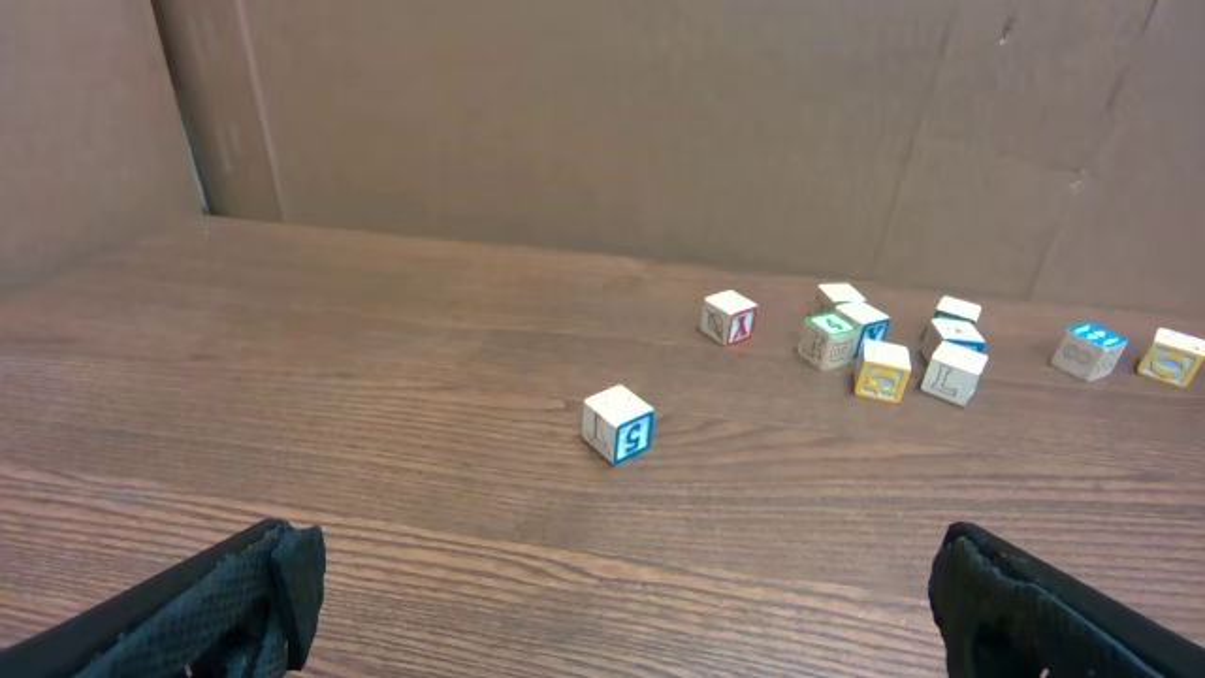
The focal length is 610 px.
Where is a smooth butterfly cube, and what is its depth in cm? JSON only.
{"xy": [616, 415], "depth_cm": 34.9}
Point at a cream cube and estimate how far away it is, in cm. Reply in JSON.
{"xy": [955, 364], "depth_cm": 41.8}
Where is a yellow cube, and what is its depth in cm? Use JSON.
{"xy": [885, 360], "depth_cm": 41.6}
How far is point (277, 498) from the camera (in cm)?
32.2
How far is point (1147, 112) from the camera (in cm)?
50.2
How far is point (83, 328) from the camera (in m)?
0.461
